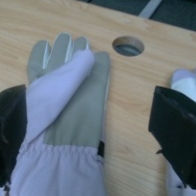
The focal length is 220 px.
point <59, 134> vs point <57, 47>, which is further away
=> Point <57, 47>.
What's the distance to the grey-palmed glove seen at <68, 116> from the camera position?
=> 9.1 inches.
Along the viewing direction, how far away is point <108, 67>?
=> 11.5 inches.
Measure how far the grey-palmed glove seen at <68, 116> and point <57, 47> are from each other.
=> 4.7 inches.
